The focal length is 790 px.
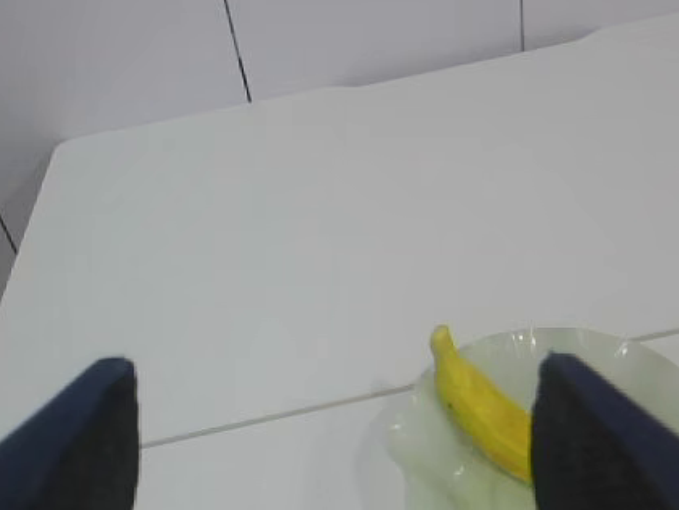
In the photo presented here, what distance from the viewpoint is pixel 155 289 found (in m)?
0.814

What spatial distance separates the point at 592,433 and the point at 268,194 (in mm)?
844

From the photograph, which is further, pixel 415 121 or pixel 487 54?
pixel 487 54

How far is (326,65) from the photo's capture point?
1.117 m

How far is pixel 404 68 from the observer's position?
113.4 centimetres

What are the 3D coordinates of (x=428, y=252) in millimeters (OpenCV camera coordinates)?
(88, -3, 792)

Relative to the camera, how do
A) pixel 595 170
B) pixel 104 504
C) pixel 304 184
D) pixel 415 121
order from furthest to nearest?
pixel 415 121, pixel 304 184, pixel 595 170, pixel 104 504

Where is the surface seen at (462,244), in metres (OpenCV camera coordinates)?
(0.122, -0.011, 0.795)

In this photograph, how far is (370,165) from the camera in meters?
0.945

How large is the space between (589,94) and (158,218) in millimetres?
554

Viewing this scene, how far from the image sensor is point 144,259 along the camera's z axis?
862 millimetres

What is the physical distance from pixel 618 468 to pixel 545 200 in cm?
76.4

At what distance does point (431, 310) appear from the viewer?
72.2cm

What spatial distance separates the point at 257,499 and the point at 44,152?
0.745m

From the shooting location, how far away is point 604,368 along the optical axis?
0.582m

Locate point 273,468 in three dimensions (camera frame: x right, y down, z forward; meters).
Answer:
(-0.050, 0.160, 0.608)

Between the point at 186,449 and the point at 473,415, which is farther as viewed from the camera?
the point at 186,449

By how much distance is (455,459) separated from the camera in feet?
1.865

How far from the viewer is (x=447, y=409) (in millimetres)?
572

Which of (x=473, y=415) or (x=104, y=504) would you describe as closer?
(x=104, y=504)

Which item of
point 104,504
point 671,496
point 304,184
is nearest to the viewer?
point 671,496

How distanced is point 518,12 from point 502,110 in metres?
0.194
